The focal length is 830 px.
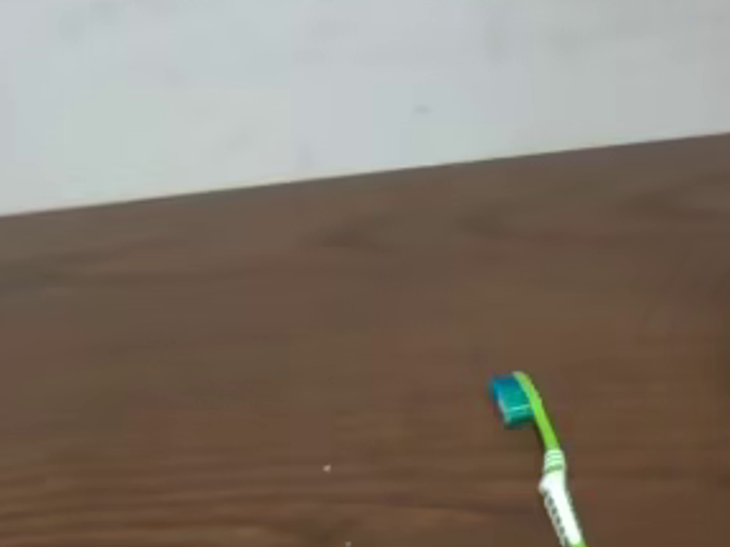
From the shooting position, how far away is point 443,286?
476 mm

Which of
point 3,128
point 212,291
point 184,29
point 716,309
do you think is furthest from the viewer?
point 3,128

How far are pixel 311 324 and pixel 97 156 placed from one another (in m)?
0.258

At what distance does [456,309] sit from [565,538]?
172mm

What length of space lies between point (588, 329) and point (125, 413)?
23.5cm

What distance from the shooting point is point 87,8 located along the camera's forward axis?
575 mm

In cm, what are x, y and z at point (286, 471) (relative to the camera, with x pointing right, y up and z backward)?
(-3.3, -8.6, -36.3)

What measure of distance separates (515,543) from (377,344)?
15.1 centimetres

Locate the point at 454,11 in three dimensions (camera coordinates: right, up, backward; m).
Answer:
(0.063, 0.180, -0.569)

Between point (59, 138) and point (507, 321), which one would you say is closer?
point (507, 321)

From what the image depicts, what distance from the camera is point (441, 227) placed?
53.9 centimetres

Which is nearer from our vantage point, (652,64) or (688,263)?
(688,263)

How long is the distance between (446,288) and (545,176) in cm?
15.8

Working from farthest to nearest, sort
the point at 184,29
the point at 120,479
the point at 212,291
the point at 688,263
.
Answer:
the point at 184,29, the point at 212,291, the point at 688,263, the point at 120,479

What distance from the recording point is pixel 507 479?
1.110ft

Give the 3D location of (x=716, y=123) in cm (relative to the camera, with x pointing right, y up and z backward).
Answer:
(26.8, 11.5, -60.6)

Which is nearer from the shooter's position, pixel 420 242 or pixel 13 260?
pixel 420 242

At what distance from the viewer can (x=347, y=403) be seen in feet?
1.302

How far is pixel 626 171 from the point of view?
1.881 feet

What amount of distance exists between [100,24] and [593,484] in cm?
44.7

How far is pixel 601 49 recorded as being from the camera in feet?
1.902

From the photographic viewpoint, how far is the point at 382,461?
14.17 inches

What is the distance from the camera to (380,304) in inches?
18.47
